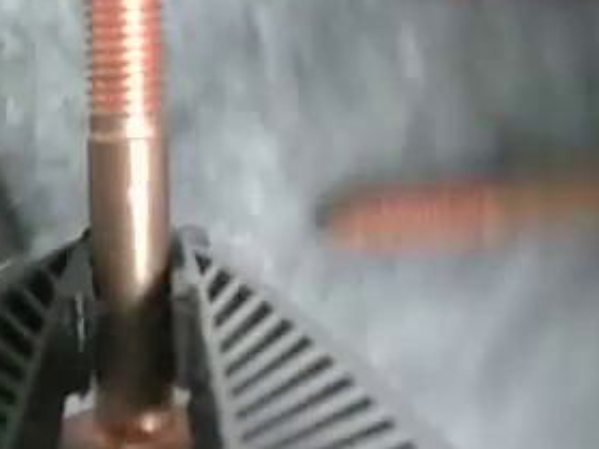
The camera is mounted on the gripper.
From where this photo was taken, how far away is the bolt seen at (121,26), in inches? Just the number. 4.7
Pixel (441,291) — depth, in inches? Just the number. 6.8
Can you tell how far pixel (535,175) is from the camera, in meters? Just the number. 0.170
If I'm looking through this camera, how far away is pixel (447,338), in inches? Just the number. 6.8
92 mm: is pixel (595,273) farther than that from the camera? Yes
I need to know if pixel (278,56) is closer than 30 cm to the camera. Yes
